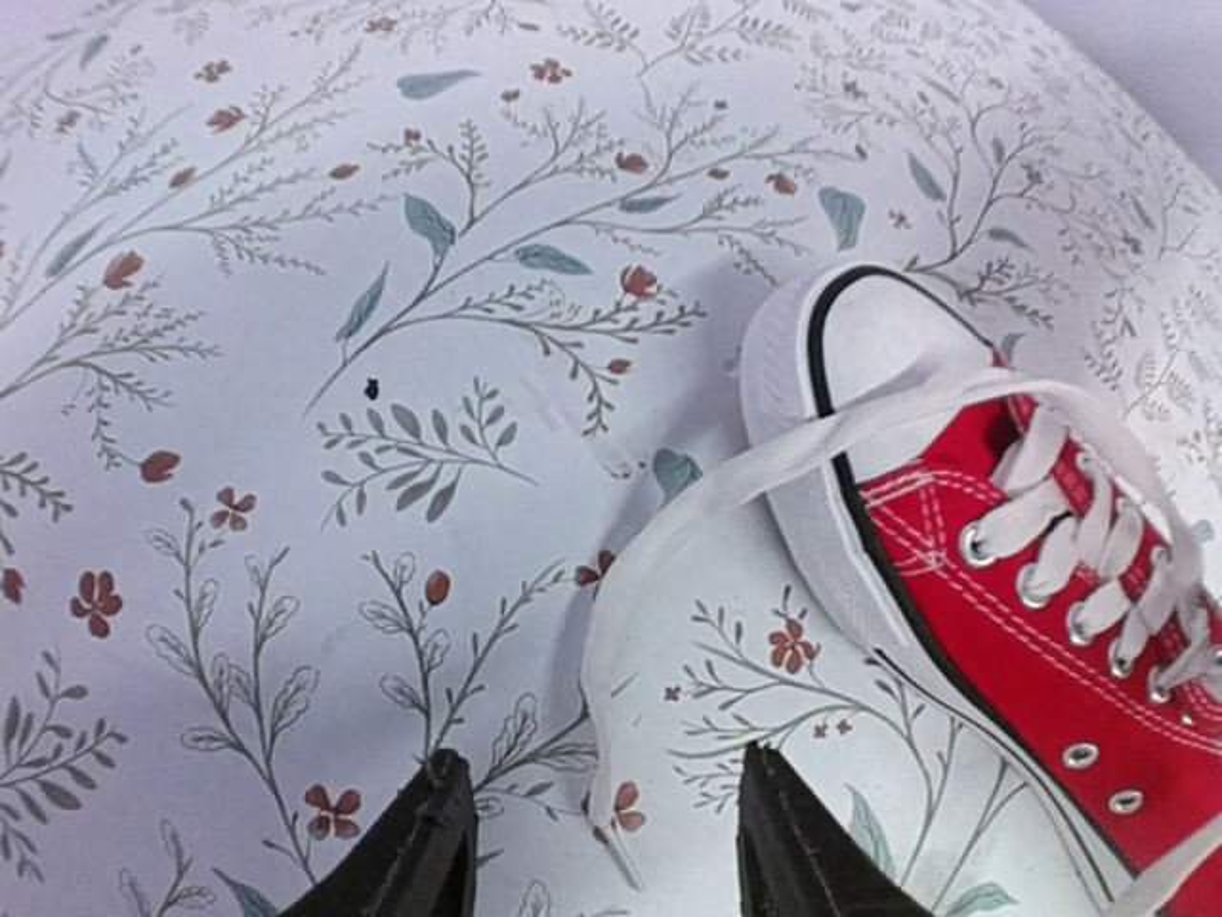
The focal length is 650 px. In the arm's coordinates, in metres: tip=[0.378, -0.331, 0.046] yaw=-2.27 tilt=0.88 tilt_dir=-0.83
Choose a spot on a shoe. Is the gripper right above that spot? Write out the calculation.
Shoe: at (961, 524)
Going straight down, the gripper lands at: (576, 764)
Gap right in the picture ≈ 0.075 m
Gap up in the picture ≈ 0.045 m
Picture right, in the arm's axes = (cos(yaw), sin(yaw)) = (cos(-2.27), sin(-2.27)) = (-0.644, -0.765)
Picture up, in the arm's axes = (-sin(yaw), cos(yaw)) = (0.765, -0.644)
Move = gap right × picture right + gap up × picture up = 0.075 × (-0.644, -0.765) + 0.045 × (0.765, -0.644) = (-0.014, -0.086) m
New position = tip + move = (0.378, -0.331) + (-0.014, -0.086) = (0.364, -0.417) m
Length of the move = √((-0.014)² + (-0.086)²) = 0.087 m
Lined up (within 0.02 m)? 0.087 ≥ 0.02, so no
